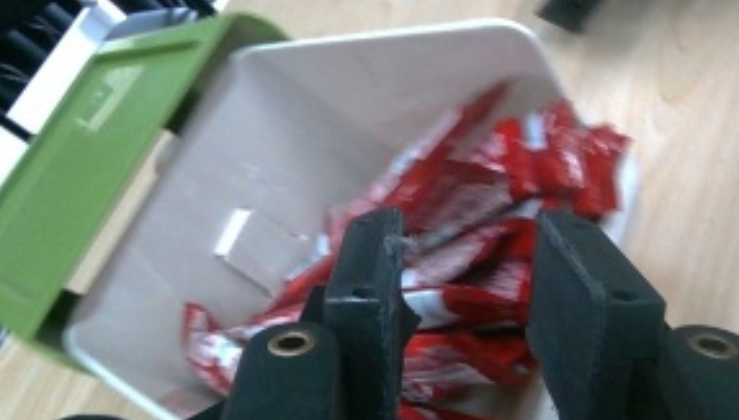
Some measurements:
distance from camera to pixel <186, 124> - 22 centimeters.
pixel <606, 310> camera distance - 7 centimeters.
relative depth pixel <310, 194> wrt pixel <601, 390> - 20 centimeters.
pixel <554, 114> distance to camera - 16 centimeters.
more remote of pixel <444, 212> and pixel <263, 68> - Pixel <263, 68>.
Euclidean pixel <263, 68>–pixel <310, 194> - 6 centimeters.
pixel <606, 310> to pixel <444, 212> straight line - 11 centimeters.
